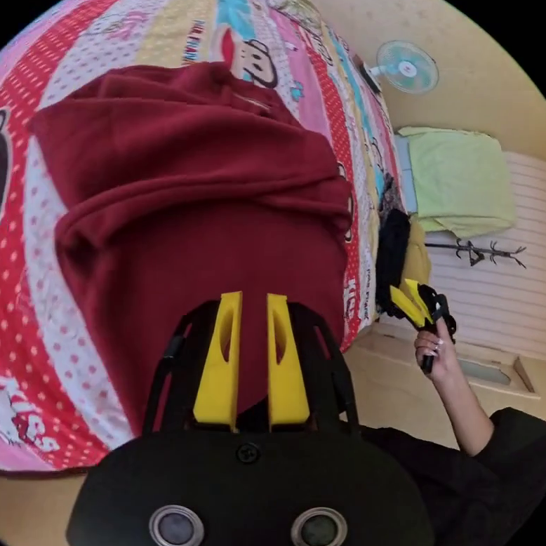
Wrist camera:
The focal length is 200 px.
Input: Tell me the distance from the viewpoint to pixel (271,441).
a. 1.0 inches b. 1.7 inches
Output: b
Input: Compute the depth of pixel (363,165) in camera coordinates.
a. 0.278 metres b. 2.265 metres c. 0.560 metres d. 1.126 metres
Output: c
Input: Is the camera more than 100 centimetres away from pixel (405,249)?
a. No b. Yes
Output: a
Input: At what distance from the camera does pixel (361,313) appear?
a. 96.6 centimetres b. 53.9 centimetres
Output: b
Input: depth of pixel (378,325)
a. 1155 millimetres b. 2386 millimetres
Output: b
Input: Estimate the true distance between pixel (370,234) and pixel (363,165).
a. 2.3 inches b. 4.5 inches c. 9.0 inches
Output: c
